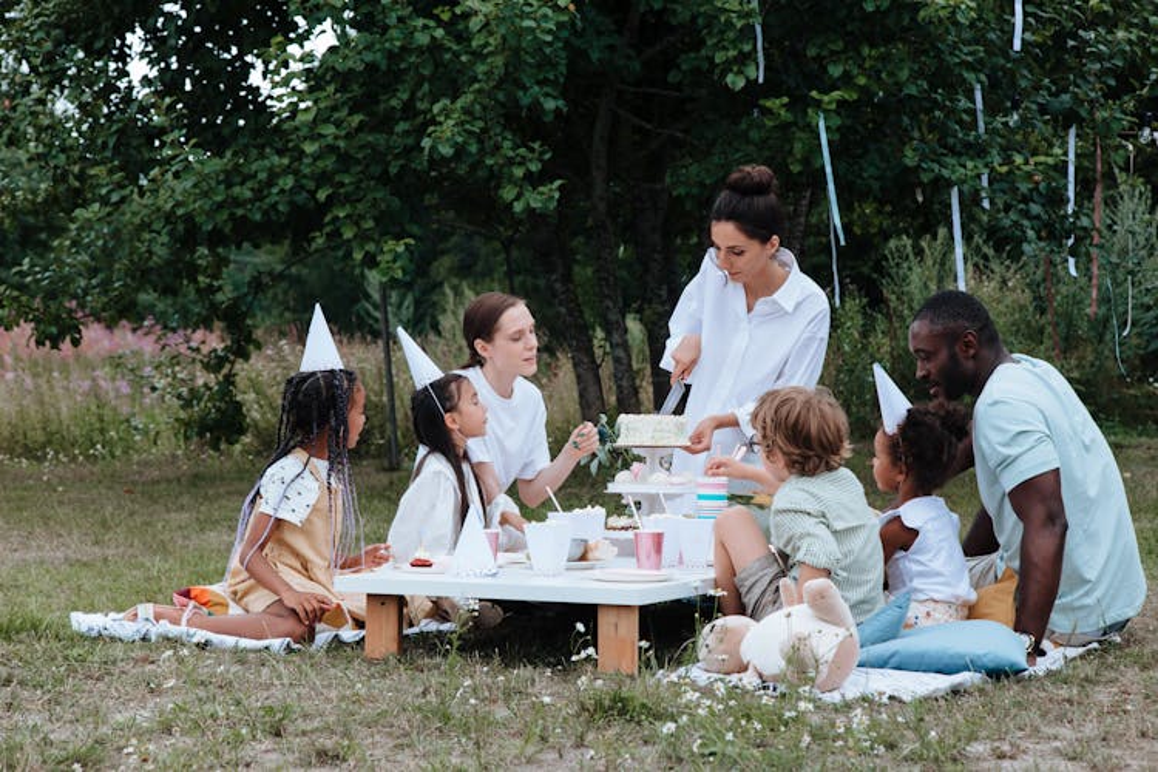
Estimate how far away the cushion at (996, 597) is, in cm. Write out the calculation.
Edge pixels: (1006, 567), (1006, 627)
Physical size ≈ 20.0 cm
Size in pixels = 627 - 567 = 60 px
Focal length ≈ 1500 px
Depth = focal length × physical size / size in pixels = 1500 × 20.0 / 60 = 500.0 cm
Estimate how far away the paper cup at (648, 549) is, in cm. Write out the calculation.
Edge pixels: (648, 529), (648, 570)
Physical size ≈ 13.4 cm
Size in pixels = 570 - 529 = 41 px
Depth = focal length × physical size / size in pixels = 1500 × 13.4 / 41 = 490.2 cm
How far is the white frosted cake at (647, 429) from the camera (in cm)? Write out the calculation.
Edge pixels: (616, 431), (689, 431)
Physical size ≈ 26.0 cm
Size in pixels = 689 - 616 = 73 px
Depth = focal length × physical size / size in pixels = 1500 × 26.0 / 73 = 534.2 cm
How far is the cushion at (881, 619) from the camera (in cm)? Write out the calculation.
Edge pixels: (859, 643), (910, 601)
Physical size ≈ 20.8 cm
Size in pixels = √((910 - 859)² + (643 - 601)²) = 66 px
Depth = focal length × physical size / size in pixels = 1500 × 20.8 / 66 = 472.7 cm
